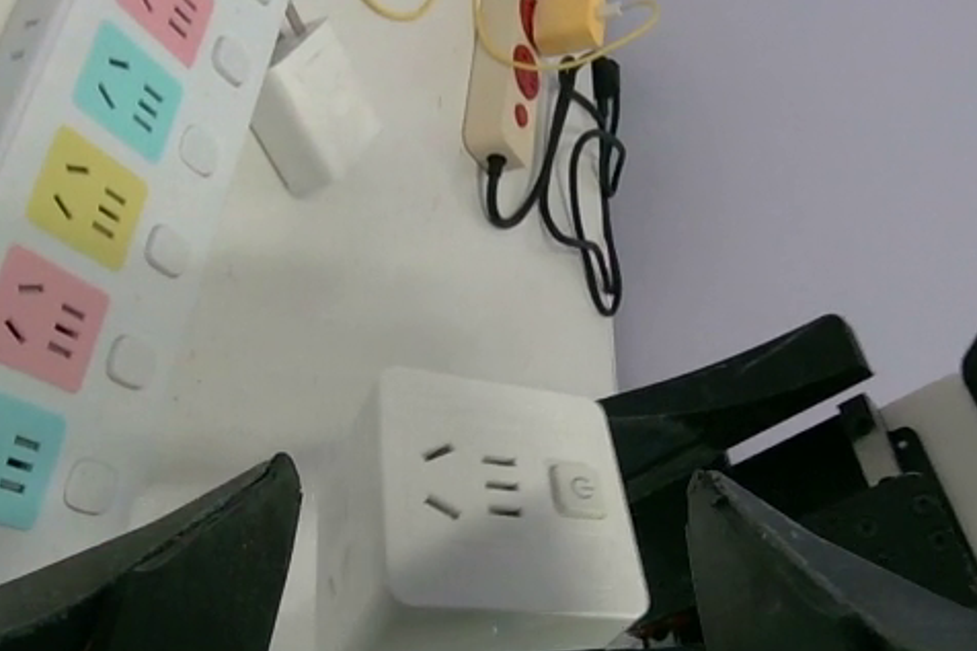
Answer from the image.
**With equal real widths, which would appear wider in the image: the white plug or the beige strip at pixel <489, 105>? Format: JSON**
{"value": "the white plug"}

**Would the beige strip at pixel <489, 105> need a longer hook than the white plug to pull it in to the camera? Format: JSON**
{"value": "yes"}

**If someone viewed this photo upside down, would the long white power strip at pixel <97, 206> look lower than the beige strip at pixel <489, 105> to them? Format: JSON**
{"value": "no"}

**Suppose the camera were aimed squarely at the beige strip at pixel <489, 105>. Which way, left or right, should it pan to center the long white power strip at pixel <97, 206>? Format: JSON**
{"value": "left"}

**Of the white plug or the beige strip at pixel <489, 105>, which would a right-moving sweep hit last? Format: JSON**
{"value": "the beige strip"}

